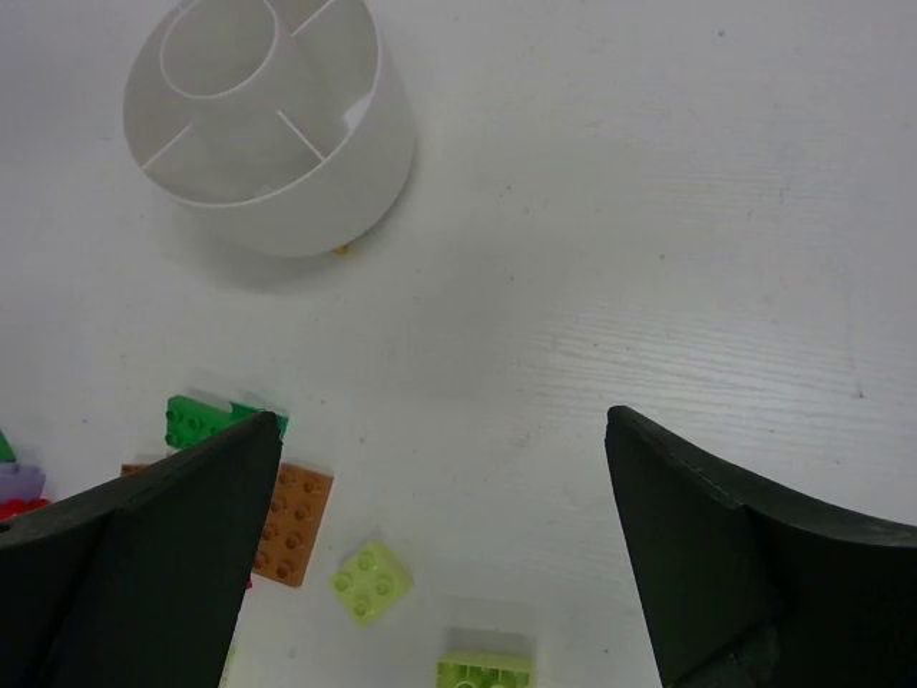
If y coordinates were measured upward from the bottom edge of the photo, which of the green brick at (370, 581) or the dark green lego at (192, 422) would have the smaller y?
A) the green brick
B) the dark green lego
A
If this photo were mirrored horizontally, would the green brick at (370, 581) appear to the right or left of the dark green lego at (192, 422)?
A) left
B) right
A
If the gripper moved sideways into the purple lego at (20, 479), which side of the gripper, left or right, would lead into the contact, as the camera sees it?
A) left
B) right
A
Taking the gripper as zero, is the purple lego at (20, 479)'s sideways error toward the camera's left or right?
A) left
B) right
A
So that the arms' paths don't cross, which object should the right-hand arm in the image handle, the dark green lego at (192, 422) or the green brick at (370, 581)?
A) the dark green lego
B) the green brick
B
